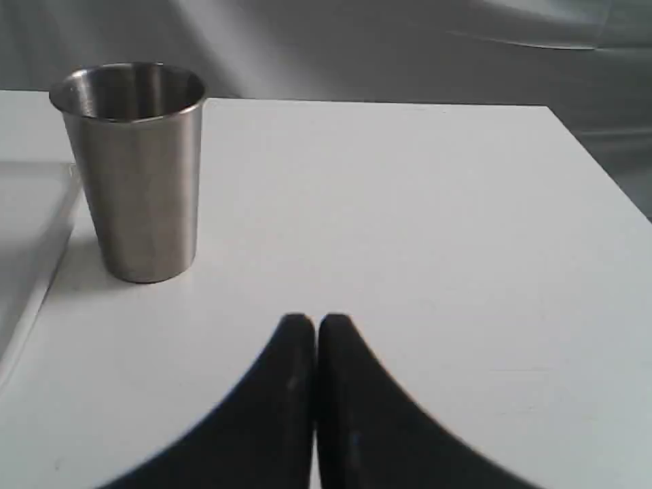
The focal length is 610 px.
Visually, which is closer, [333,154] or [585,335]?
[585,335]

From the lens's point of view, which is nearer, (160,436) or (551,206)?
(160,436)

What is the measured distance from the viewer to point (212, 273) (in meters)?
0.403

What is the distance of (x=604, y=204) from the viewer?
1.771 feet

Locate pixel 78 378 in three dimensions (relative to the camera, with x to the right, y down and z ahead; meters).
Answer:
(-0.130, 0.070, 0.320)

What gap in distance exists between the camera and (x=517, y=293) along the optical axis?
42.1 centimetres

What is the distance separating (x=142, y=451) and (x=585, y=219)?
396mm

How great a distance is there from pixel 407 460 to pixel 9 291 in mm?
360

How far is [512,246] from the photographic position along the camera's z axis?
47.0 centimetres

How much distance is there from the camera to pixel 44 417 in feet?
0.977

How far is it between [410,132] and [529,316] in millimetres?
278

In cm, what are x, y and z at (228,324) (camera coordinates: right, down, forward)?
(-5.9, 4.8, 36.6)

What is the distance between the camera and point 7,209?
1.435 ft

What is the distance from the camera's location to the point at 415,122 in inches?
25.55

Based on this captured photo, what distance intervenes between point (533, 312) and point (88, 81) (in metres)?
0.316

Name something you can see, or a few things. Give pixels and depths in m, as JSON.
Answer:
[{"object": "steel cup", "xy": [136, 170], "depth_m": 0.331}]

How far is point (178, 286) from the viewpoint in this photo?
1.276ft
